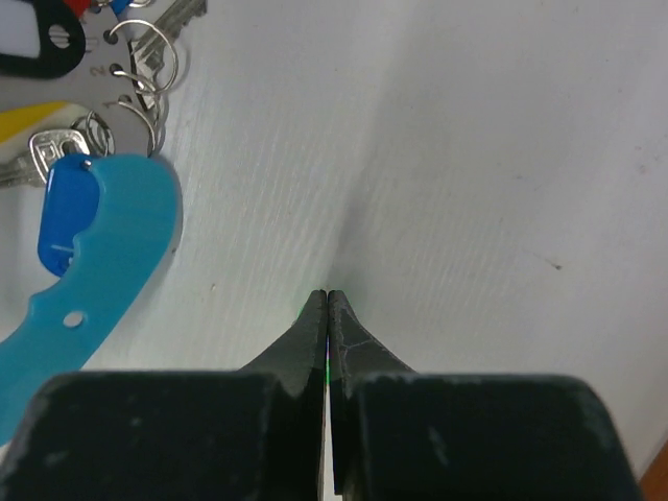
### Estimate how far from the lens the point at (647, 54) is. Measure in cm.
15.0

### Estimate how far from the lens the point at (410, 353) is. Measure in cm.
18.0

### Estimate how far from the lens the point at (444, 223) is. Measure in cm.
16.3

